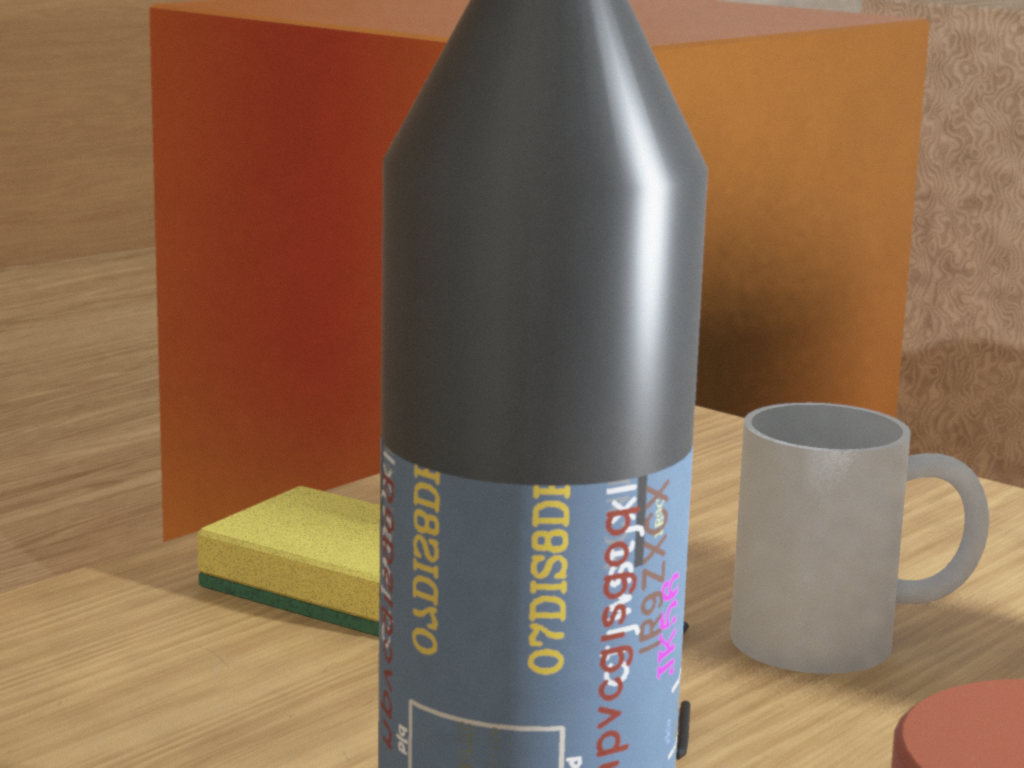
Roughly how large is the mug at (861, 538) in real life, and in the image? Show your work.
True size ≈ 10.8 cm
Opposite edges: (853, 671), (870, 410)
Size in pixels = √((870 − 853)² + (671 − 410)²) = 262 px
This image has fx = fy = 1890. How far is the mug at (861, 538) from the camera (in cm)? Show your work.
Depth = focal length × true size ÷ size in pixels = 1890 × 10.8 ÷ 262 = 77.9 cm
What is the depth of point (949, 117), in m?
2.75
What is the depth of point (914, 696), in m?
0.74
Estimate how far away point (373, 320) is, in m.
1.87
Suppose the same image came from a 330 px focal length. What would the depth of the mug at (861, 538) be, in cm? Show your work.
Depth = focal length × true size ÷ size in pixels = 330 × 10.8 ÷ 262 = 13.6 cm
